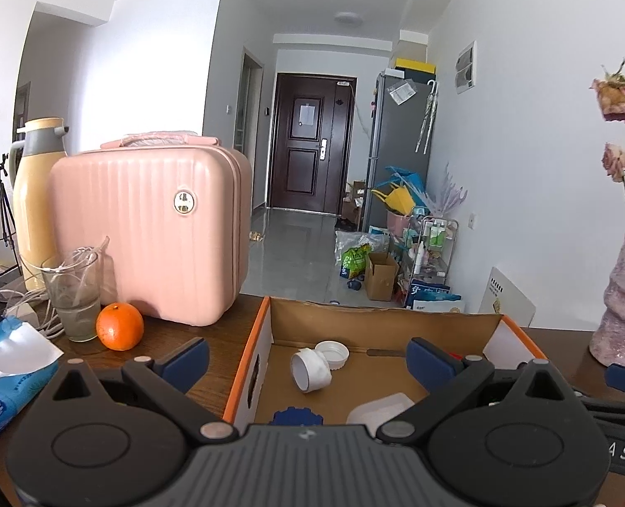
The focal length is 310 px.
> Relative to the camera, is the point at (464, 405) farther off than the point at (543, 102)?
no
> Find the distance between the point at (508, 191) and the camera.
approximately 1231 millimetres
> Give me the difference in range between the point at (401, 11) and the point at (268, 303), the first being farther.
approximately 2099 millimetres
